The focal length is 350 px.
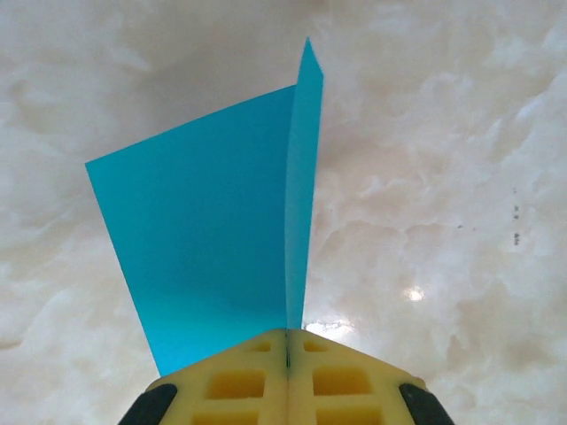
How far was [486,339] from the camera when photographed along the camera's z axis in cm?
18.6

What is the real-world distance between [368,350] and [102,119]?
0.546 ft

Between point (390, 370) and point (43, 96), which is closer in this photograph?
point (390, 370)

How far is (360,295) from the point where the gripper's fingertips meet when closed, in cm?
8.8

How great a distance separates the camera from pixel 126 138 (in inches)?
5.91

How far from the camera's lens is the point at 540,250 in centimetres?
18.3

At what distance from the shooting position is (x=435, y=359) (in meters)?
0.183

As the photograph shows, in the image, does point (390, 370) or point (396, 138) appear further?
point (396, 138)

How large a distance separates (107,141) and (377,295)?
0.145 m

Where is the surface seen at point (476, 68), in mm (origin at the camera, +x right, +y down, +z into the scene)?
(93, -71, 166)

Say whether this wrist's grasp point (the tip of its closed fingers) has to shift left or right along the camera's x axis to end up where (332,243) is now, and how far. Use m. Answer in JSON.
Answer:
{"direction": "right", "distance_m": 0.023}

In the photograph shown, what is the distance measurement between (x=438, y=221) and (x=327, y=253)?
5.9 centimetres

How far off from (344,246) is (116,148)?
4.43 inches

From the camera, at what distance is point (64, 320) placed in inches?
6.16

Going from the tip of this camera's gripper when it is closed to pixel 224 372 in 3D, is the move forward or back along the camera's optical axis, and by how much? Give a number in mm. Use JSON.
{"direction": "back", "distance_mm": 22}

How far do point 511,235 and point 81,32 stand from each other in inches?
8.78

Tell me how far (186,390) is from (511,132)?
0.186 metres

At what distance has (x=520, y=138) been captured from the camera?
17.4cm

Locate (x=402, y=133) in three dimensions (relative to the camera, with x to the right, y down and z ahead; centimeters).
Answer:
(5.7, -4.0, 16.5)

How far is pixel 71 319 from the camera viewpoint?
15.7 cm

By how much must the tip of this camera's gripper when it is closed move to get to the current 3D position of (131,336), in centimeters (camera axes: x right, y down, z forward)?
(-7.1, 2.1, 6.8)

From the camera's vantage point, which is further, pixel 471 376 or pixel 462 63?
pixel 471 376

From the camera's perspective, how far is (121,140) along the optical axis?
15.0 centimetres

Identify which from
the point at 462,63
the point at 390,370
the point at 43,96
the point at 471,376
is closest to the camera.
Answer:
the point at 390,370

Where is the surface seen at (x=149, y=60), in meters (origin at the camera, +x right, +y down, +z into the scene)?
(-0.057, -0.066, 0.147)

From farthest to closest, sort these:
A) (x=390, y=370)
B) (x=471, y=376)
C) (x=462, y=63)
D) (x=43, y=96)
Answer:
1. (x=471, y=376)
2. (x=462, y=63)
3. (x=43, y=96)
4. (x=390, y=370)

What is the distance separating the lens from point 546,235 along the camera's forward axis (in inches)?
7.17
